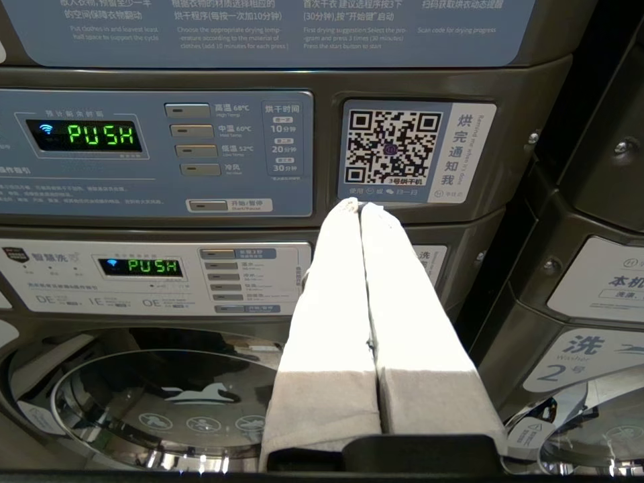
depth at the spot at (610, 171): 345 mm
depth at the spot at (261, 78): 262 mm
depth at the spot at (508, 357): 540 mm
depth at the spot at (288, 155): 302 mm
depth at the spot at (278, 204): 335 mm
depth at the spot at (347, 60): 257 mm
